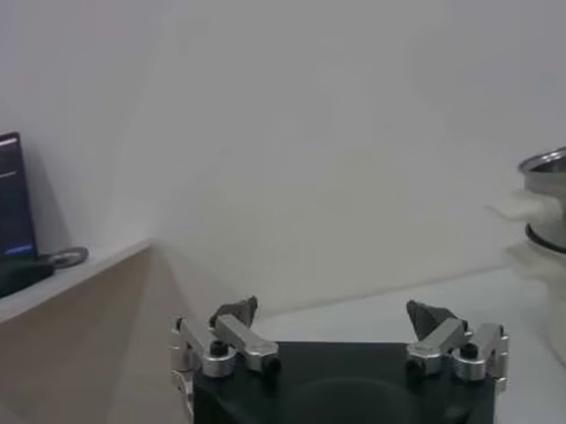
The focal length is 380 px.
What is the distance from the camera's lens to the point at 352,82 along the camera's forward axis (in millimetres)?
636

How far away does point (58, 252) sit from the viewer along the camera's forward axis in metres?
0.64

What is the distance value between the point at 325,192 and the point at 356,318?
22.1cm

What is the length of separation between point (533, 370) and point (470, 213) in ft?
1.00

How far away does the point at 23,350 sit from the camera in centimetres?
86.6

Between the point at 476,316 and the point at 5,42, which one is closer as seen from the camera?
the point at 476,316

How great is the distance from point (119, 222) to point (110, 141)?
6.13 inches

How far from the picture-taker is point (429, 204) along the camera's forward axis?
25.23 inches

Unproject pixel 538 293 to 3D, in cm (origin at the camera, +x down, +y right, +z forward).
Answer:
(11.9, 37.6, 52.1)

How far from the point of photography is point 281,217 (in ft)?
2.29

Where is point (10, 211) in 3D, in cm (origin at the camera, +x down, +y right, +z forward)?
(-0.1, -51.6, 76.9)

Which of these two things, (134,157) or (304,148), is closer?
(304,148)

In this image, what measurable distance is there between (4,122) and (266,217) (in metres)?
0.54

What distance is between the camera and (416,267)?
2.166ft

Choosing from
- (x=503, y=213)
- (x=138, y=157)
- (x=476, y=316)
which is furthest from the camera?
(x=138, y=157)

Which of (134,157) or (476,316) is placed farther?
(134,157)

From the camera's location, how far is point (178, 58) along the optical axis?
2.265ft

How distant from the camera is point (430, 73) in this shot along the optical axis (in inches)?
24.03

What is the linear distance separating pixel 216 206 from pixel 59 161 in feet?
1.06

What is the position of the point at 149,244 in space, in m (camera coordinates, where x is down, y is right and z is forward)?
(0.064, -0.257, 0.761)

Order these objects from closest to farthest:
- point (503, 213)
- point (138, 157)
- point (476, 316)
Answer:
1. point (503, 213)
2. point (476, 316)
3. point (138, 157)

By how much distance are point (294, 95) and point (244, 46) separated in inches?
4.66

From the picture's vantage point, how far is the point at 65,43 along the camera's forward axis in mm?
731
